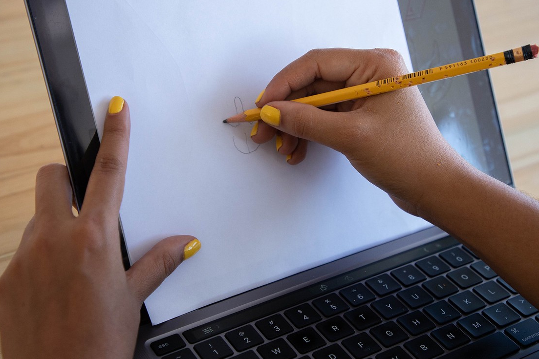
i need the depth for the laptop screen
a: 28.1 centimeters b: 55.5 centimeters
b
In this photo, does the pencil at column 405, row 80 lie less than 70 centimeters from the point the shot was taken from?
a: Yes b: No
a
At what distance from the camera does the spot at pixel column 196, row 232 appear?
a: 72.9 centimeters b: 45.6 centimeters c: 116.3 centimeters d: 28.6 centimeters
b
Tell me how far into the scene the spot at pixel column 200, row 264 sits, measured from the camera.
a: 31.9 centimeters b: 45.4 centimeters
b
